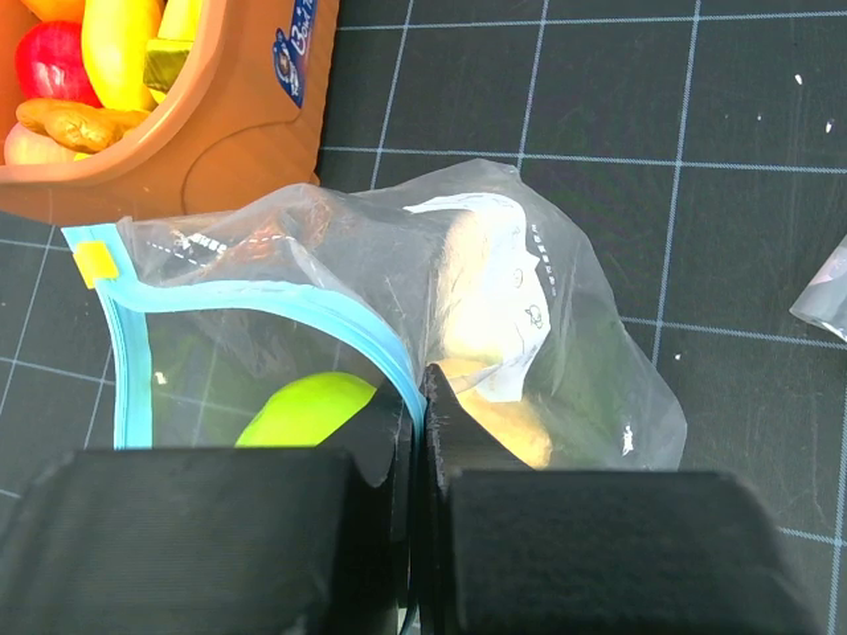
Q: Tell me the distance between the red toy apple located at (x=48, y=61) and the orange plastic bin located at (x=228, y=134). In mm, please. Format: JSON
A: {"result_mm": 215}
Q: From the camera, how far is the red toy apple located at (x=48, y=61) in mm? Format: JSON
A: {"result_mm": 383}
